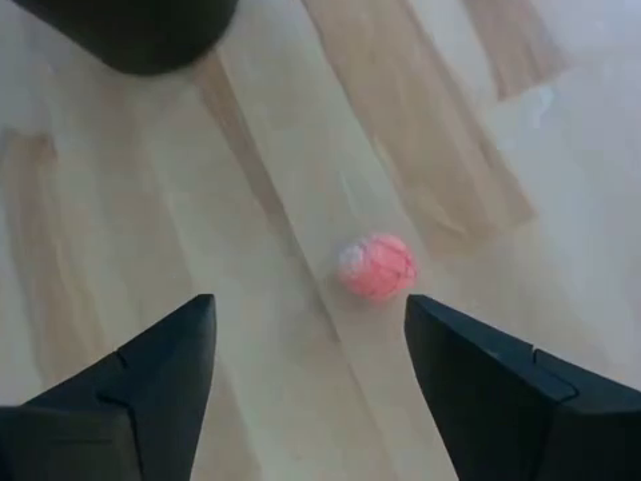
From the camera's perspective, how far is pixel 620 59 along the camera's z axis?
7.01 inches

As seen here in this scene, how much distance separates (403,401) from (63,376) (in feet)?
0.45

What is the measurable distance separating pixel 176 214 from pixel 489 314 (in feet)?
0.43

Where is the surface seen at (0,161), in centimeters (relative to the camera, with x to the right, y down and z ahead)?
(-15.8, -3.9, 19.9)

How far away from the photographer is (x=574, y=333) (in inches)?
6.24

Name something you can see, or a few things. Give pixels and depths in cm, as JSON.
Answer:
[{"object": "small pink ball", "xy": [378, 267], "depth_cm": 15.6}]

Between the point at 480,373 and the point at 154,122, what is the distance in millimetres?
175

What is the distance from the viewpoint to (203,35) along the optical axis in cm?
19.1

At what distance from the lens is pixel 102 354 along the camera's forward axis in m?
0.17

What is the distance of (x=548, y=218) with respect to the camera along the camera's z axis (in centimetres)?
16.8

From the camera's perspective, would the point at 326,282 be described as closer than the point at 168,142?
Yes

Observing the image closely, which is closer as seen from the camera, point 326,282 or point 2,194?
point 326,282

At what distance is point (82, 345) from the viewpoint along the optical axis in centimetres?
17.4

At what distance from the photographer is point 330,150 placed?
182 mm

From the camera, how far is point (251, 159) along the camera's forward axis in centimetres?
18.5

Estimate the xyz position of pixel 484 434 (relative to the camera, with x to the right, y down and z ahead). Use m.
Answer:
(0.028, 0.034, 0.078)

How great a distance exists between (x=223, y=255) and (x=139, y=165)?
0.06 metres
